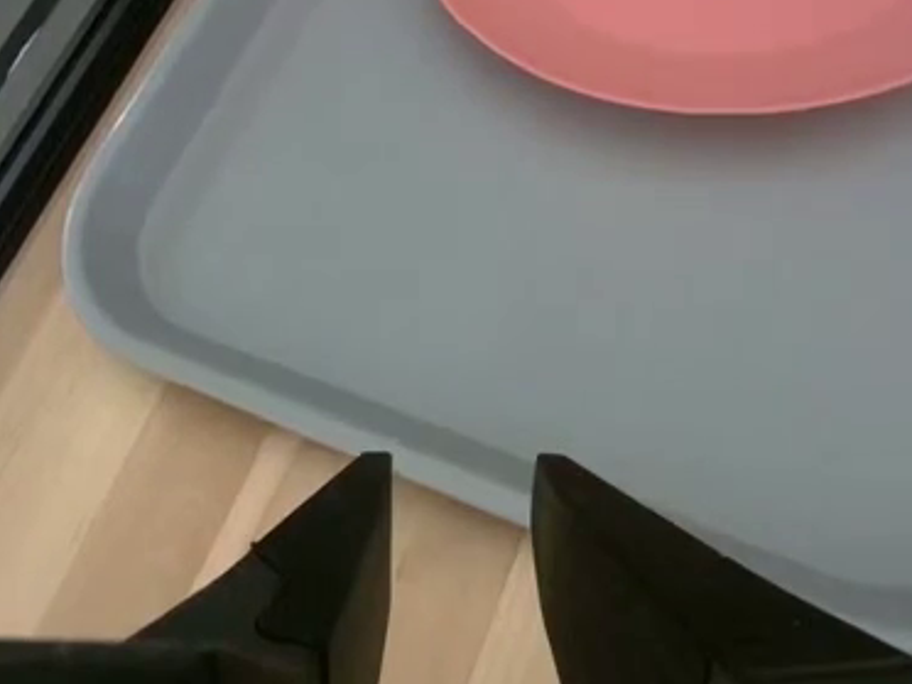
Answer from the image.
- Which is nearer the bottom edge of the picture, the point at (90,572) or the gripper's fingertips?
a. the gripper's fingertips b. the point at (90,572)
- b. the point at (90,572)
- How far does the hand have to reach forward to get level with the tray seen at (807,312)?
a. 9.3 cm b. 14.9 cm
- b. 14.9 cm
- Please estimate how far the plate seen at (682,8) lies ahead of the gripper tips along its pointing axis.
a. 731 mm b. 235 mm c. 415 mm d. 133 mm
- b. 235 mm
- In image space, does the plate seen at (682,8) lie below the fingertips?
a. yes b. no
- b. no
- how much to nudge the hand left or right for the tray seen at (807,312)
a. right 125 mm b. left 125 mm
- a. right 125 mm
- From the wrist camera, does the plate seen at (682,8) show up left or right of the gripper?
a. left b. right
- b. right
